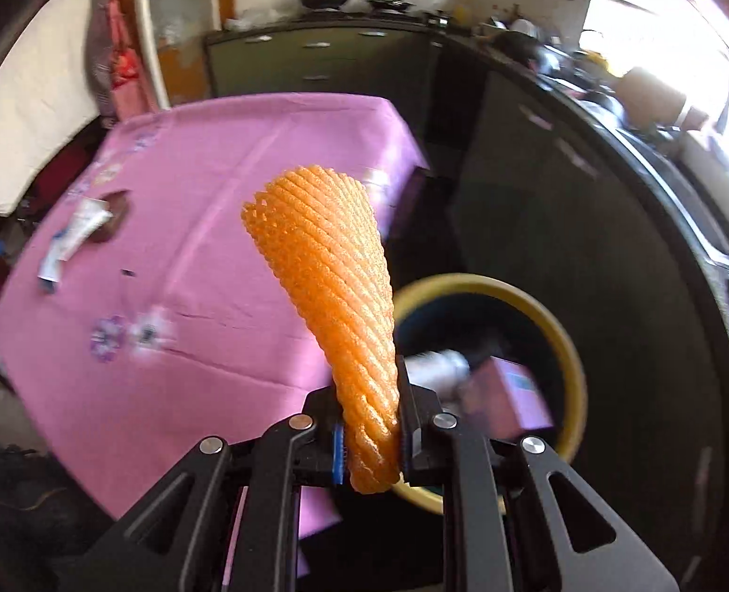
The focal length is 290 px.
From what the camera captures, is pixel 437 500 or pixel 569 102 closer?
pixel 437 500

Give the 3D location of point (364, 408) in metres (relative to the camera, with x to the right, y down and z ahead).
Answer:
(0.000, 0.033, 0.081)

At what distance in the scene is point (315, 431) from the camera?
0.251ft

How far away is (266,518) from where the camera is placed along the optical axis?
43mm

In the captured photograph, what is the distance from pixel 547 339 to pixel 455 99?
1099mm

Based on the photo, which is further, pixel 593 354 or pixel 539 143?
pixel 539 143

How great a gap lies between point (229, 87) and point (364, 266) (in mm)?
1941

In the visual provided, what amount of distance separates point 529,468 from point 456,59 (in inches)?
51.87

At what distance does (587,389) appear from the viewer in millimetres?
392

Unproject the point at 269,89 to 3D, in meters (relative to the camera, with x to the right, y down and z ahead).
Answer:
(-0.576, -1.250, 1.367)

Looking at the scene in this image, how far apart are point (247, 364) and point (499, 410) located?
208mm

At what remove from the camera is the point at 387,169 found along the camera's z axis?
1.104 ft

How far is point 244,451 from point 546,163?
0.693 m

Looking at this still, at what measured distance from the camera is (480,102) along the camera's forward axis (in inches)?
29.42

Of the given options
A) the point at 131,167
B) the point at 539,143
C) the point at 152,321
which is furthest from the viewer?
the point at 539,143

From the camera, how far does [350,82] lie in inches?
54.01

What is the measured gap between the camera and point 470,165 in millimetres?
917

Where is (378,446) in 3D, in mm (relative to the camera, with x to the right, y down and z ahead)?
(4, 45, 78)

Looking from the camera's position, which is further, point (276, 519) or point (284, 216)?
point (284, 216)

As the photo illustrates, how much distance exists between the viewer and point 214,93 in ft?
4.323

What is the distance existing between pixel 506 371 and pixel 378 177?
0.247 meters

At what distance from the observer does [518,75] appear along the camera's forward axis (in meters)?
0.509

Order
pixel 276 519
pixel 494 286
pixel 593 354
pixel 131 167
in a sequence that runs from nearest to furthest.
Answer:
pixel 276 519 → pixel 494 286 → pixel 131 167 → pixel 593 354
